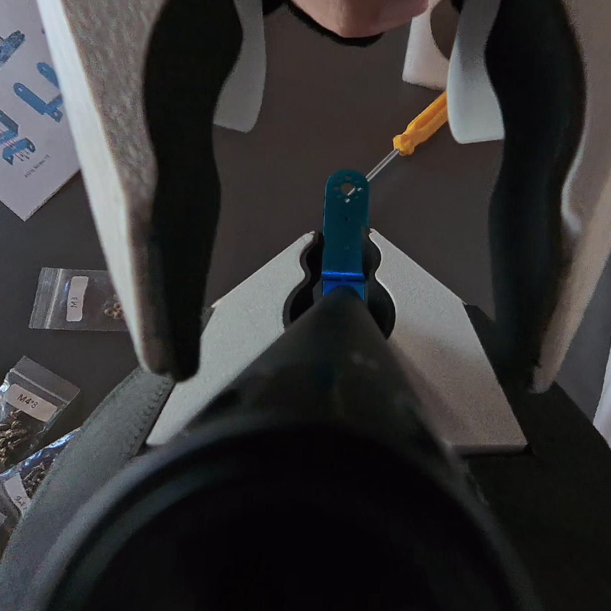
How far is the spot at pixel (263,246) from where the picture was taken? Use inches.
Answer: approx. 10.3 inches
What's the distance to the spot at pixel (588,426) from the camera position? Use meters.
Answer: approx. 0.064 meters
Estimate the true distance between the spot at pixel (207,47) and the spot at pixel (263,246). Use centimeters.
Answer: approx. 21.6 centimeters
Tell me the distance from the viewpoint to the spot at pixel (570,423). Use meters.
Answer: approx. 0.065 meters
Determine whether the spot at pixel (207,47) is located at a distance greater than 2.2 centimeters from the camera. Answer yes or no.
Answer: yes
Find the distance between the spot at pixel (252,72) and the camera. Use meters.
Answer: approx. 0.084 meters
